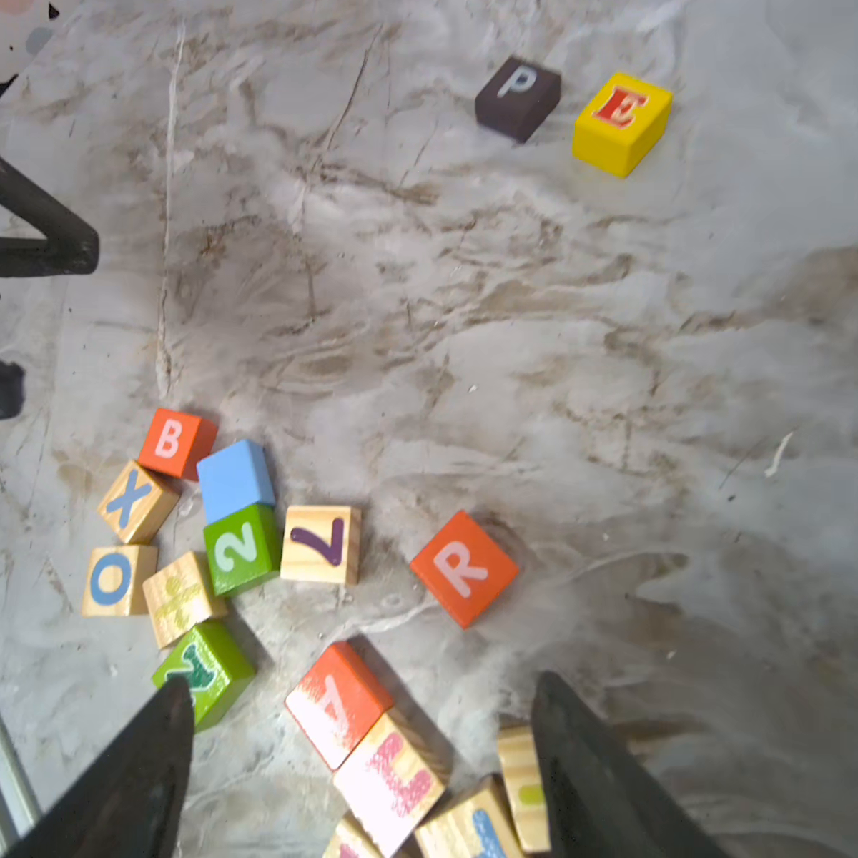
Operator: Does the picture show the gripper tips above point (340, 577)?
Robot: No.
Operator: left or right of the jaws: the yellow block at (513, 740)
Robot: Right.
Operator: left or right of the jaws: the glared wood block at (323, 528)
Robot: Left.
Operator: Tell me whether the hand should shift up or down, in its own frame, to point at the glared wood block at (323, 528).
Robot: Down.
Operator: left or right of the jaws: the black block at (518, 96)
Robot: Right.
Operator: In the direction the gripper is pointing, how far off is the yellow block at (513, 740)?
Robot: 37 mm.
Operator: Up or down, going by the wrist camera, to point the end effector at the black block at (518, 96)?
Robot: Up.
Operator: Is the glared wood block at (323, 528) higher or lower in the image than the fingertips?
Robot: Higher.
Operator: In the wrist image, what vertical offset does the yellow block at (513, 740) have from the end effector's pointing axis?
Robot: Down: 71 mm.
